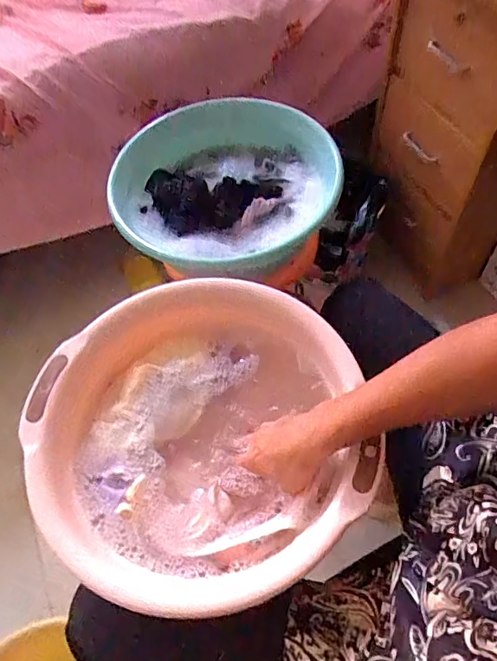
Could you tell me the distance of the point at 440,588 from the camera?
1.105 ft

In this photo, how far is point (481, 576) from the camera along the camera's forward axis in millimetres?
313

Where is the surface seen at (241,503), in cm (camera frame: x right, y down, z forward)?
(-0.8, 19.1, 53.1)

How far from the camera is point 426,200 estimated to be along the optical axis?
1229 mm

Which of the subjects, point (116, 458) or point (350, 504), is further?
point (116, 458)

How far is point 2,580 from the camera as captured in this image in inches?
43.43

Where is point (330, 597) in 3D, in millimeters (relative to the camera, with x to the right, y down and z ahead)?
(85, 278, 499)

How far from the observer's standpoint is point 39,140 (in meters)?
0.993

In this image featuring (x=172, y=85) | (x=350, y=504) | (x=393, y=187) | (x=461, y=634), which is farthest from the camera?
(x=393, y=187)

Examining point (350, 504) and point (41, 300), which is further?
point (41, 300)

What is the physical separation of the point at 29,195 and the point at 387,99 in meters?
0.812

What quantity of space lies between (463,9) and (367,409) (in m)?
0.740

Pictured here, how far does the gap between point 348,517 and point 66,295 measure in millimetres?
1045

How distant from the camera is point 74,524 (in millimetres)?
510

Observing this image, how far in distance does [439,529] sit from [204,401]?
308mm

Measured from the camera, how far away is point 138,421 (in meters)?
0.580

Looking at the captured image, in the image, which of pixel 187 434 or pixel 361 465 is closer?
pixel 361 465

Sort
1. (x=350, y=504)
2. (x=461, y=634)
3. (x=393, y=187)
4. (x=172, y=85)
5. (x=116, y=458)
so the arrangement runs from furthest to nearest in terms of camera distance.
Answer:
(x=393, y=187)
(x=172, y=85)
(x=116, y=458)
(x=350, y=504)
(x=461, y=634)

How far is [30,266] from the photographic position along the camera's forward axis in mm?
1225

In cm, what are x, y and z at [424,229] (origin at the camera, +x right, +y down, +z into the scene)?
(47.7, -27.2, 129.4)

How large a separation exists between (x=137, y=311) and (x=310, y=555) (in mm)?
341

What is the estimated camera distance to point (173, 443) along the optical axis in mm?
580

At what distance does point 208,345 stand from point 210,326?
0.026 metres
